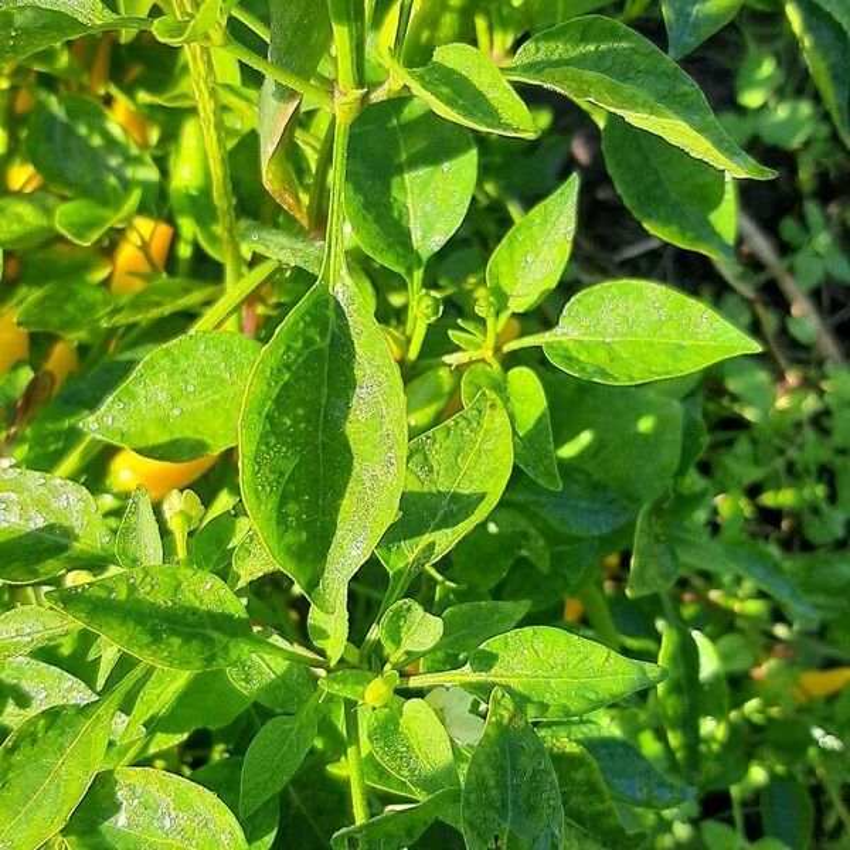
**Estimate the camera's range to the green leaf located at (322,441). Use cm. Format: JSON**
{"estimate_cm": 39.2}

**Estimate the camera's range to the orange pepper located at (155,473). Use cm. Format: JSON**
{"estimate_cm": 50.3}

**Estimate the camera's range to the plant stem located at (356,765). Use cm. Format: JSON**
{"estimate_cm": 42.4}

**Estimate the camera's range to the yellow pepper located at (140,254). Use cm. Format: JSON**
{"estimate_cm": 54.5}

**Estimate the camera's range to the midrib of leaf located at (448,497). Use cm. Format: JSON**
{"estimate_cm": 43.5}

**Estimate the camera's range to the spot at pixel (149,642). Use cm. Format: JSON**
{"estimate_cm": 39.5}

